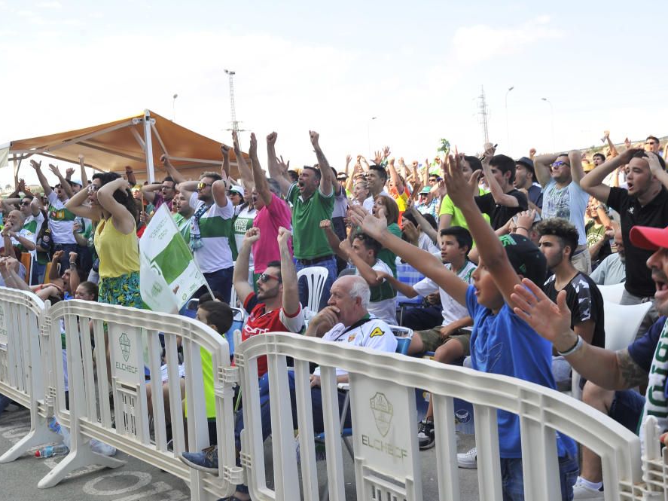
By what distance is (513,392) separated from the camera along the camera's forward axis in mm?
2446

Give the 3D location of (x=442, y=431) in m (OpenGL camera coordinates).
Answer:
(0.39, -0.65, -2.74)

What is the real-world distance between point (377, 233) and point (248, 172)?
567 cm

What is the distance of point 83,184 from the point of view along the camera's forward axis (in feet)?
42.3

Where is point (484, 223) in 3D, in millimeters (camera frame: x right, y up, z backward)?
(649, 117, -3259)

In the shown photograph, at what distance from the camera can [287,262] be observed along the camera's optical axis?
18.4 ft

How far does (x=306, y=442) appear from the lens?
3.55 metres

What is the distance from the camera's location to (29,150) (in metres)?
14.5

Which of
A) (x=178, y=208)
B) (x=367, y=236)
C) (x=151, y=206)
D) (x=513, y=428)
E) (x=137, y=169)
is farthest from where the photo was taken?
(x=137, y=169)

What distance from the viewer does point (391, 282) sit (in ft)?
22.5

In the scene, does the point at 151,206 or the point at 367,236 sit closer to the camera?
the point at 367,236

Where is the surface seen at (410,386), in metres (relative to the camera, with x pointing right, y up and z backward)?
(0.29, -0.52, -2.87)

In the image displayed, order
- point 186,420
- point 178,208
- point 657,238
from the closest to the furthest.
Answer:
point 657,238, point 186,420, point 178,208

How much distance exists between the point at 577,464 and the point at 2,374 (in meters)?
5.74

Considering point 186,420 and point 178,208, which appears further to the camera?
point 178,208

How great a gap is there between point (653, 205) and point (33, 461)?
555 centimetres

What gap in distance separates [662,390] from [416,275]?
5.18m

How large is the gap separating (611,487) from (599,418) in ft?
0.62

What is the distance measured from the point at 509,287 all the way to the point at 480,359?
47 centimetres

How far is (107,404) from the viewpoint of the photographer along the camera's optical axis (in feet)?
17.7

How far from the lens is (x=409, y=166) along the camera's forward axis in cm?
1638

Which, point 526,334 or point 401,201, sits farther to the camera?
point 401,201

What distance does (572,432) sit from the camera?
2240 mm
